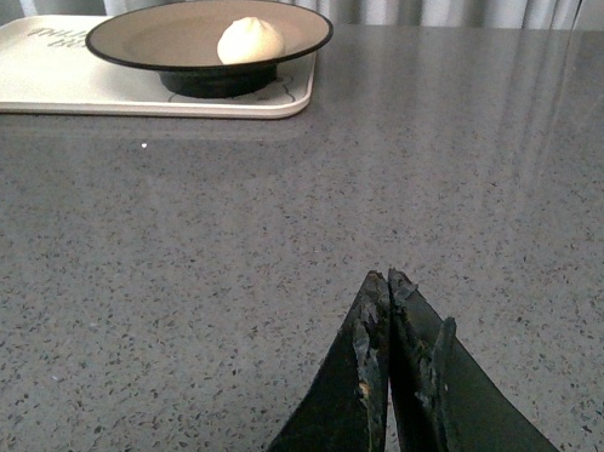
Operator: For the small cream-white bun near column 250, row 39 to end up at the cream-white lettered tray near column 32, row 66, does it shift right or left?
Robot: left
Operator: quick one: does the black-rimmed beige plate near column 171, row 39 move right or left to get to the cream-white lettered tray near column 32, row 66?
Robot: left
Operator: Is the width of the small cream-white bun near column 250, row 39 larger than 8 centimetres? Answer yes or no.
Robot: no
